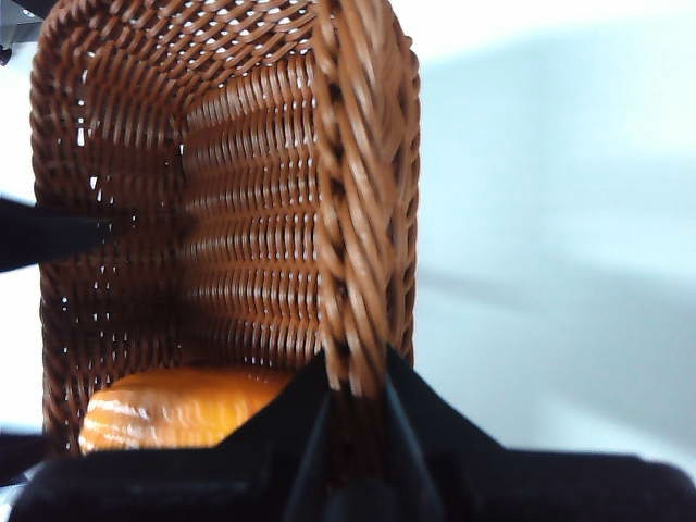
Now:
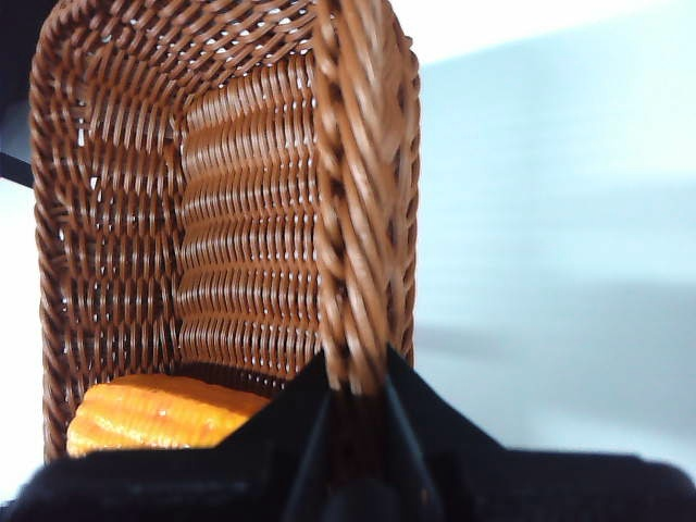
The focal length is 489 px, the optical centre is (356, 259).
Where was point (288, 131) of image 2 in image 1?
moved
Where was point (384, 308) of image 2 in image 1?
moved
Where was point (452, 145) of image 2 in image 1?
[631, 34]
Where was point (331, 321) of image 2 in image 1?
moved
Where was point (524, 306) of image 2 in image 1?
out of view
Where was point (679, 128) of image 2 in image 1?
out of view
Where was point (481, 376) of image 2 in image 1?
[641, 312]
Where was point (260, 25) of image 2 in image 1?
moved
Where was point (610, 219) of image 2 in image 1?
out of view
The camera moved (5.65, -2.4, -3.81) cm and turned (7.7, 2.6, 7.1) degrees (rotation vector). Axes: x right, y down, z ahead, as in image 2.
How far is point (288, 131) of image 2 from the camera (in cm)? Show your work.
Same point in image 1: it moved, so can't triangulate
Estimated depth ≈ 20.3 cm
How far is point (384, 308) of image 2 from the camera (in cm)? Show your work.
Same point in image 1: it moved, so can't triangulate
Estimated depth ≈ 10.8 cm
